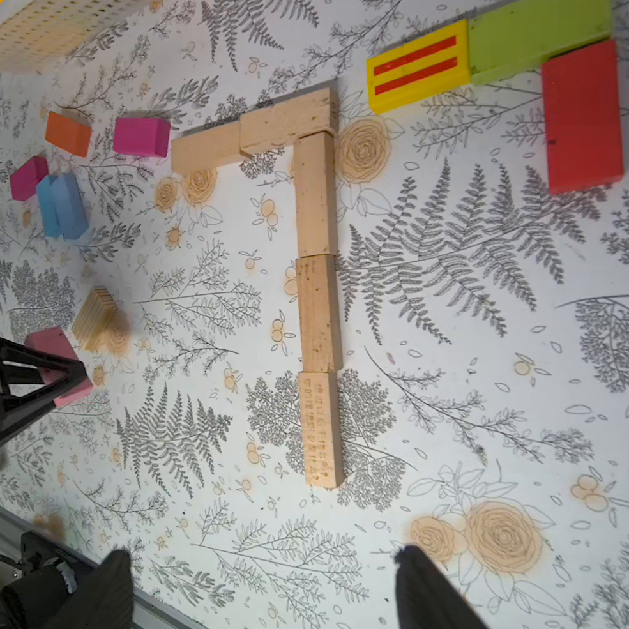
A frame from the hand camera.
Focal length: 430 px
What is the length of the red block at [579, 76] at its widest or tallest, whichever is longer, in inches?
Probably 2.5 inches.
How far off is the pink block at [140, 135] from the red block at [579, 76], in inches?
Roughly 12.7 inches in a straight line.
How far off is the pink block at [140, 135] from whoever took this picture, in inches?
The camera is 15.3 inches from the pink block at [140, 135].
Depth of the red block at [579, 76] from the viewer, in inches?
The red block at [579, 76] sits about 8.2 inches away.
